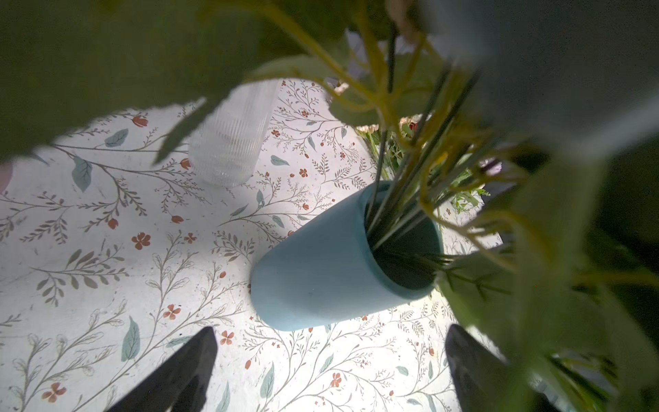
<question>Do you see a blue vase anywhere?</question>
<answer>Yes.</answer>
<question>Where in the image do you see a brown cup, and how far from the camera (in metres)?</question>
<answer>This image doesn't seem to have a brown cup in it.</answer>
